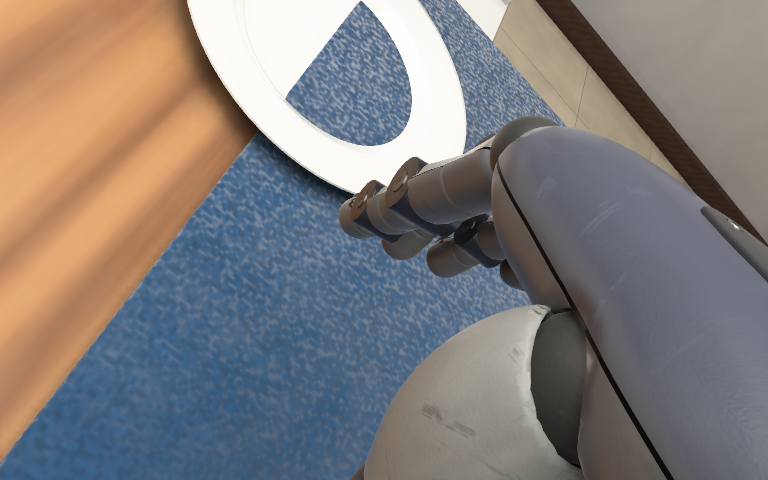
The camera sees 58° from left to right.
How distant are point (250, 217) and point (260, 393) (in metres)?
0.10

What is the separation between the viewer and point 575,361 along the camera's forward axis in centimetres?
9.4

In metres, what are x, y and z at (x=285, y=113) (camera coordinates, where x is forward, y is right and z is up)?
(0.454, -0.064, 0.083)

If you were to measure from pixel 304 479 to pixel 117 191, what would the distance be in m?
0.18

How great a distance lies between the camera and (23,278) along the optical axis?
0.32 metres

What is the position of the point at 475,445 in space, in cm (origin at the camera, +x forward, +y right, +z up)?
(9.9, 1.3, -2.9)

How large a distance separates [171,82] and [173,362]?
175 millimetres

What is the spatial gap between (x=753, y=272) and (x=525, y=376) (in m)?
0.03

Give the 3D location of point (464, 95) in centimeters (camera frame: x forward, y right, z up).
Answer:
(63.2, 7.3, 13.2)

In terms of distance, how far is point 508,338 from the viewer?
100 millimetres

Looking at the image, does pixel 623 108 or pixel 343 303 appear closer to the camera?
pixel 343 303

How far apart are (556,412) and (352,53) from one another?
48.2cm

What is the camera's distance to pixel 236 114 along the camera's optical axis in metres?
0.45

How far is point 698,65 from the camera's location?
2828 mm

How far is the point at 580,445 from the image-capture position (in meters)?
0.09

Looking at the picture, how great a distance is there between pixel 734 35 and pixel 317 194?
108.72 inches

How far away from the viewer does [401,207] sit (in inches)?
7.07

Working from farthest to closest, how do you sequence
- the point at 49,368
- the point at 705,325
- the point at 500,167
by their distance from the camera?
1. the point at 49,368
2. the point at 500,167
3. the point at 705,325

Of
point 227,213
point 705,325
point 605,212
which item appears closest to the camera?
point 705,325

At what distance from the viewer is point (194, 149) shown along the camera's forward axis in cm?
41.3

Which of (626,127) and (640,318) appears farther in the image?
(626,127)

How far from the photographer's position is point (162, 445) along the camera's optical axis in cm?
32.7

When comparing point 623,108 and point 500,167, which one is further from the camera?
point 623,108
